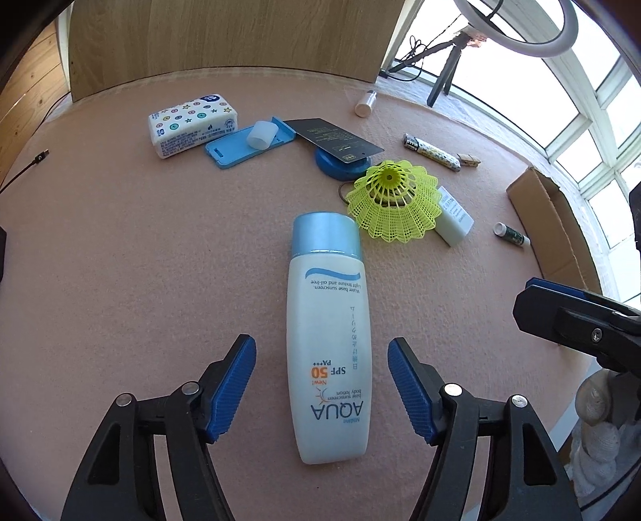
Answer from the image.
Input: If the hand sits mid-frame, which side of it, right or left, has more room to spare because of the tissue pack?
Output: right
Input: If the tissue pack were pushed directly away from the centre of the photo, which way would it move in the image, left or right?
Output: left
